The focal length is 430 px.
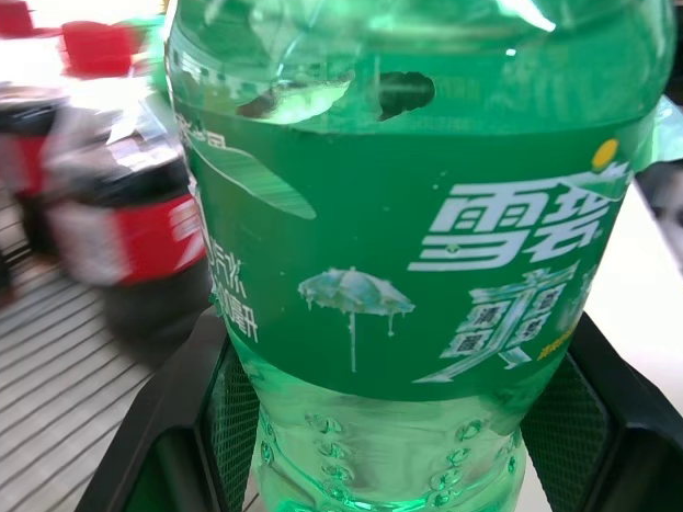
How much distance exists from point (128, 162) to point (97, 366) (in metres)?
0.12

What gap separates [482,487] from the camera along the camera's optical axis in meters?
0.07

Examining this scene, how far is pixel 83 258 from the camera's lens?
0.614ft

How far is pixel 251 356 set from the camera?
0.06 m

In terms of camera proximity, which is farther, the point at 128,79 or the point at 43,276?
the point at 43,276

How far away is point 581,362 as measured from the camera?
0.213 feet

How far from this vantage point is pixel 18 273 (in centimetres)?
26.8

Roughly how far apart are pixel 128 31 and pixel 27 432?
18.2cm

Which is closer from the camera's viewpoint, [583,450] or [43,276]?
[583,450]

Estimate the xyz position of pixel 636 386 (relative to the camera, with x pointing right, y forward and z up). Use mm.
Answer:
(41, 60, -18)

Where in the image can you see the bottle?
(417, 268)

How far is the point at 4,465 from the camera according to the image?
18.2cm

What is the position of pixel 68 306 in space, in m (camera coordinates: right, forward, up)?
(-0.169, 0.264, -0.031)

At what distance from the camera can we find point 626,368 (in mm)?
63

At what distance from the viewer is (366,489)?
7.0 centimetres

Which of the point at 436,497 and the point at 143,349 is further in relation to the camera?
the point at 143,349

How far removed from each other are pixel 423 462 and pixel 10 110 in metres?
0.26

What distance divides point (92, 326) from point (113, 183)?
0.404 ft
